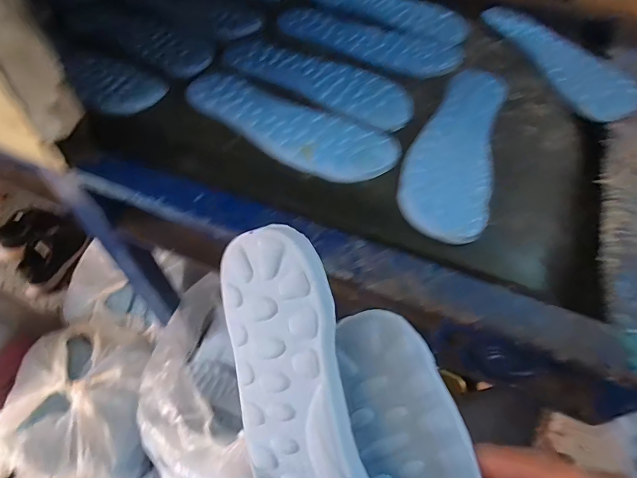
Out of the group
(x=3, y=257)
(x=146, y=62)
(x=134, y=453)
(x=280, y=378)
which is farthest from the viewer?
(x=3, y=257)

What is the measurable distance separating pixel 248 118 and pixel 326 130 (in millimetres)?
90

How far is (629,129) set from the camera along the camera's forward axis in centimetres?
43.3

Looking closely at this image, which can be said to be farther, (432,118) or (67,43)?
(67,43)

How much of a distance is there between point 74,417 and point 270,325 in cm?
75.0

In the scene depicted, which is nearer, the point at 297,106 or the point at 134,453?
the point at 297,106

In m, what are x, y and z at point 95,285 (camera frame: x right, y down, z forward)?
(-0.507, 0.106, 0.904)

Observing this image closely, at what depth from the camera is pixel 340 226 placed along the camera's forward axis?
0.368 meters

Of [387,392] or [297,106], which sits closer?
[387,392]

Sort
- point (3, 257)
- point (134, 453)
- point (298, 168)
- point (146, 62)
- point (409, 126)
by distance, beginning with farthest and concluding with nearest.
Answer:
point (3, 257), point (134, 453), point (146, 62), point (409, 126), point (298, 168)

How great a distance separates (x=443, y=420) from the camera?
19.4 cm

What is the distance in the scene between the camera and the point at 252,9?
23.20 inches

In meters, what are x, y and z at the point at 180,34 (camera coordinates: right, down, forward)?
(-0.193, -0.287, 0.558)

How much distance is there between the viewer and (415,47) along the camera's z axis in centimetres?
53.2

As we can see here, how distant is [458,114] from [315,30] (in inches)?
9.91

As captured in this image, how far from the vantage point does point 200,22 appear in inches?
22.55

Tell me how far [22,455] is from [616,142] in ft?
3.193

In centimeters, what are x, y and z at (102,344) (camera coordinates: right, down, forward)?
(-44.1, 21.4, 81.2)

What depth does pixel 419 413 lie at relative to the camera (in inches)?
7.75

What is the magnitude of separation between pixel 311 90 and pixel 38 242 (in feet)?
3.342

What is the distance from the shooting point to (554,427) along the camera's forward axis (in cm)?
36.9

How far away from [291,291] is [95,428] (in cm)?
75.0

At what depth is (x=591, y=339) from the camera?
11.79 inches
